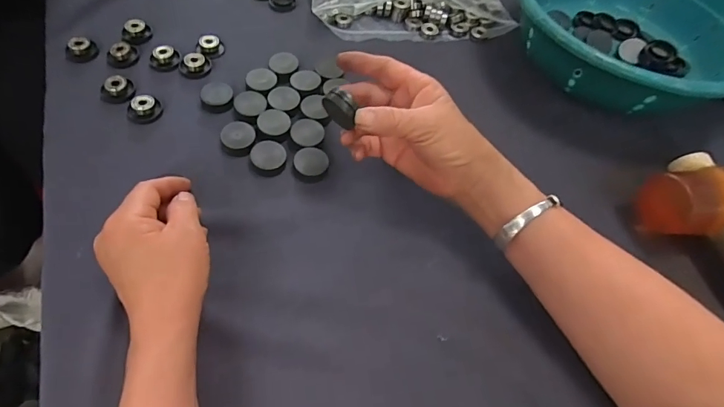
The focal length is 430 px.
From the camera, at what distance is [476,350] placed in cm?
32.9

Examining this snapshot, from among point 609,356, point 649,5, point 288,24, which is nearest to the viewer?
point 609,356

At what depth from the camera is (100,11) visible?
0.48m

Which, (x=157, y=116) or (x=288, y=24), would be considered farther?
(x=288, y=24)

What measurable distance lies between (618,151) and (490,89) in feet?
0.47

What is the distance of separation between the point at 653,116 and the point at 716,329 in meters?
0.27

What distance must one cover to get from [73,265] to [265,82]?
24.6cm

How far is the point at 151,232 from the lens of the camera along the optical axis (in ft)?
0.86

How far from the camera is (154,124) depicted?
0.40 m

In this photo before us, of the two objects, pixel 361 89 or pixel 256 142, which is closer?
pixel 361 89

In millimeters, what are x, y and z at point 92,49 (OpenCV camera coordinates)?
(-303, -174, 443)

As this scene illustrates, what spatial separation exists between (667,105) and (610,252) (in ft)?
0.90

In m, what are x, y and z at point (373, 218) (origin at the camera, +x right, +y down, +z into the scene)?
(0.008, 0.012, 0.375)

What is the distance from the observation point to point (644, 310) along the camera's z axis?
0.29m

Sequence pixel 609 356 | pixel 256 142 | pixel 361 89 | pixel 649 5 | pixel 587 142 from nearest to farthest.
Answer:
pixel 609 356
pixel 361 89
pixel 256 142
pixel 587 142
pixel 649 5

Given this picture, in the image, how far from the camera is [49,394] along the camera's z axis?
0.27 meters

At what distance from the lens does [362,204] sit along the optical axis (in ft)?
1.25

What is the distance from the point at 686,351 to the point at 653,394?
0.119 feet

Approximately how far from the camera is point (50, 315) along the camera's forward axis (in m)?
0.29

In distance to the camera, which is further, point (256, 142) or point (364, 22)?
point (364, 22)

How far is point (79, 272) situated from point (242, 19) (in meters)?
0.35

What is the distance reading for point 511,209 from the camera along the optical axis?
0.33m

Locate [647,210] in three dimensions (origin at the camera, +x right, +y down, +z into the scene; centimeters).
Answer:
(24.4, 0.4, 39.9)
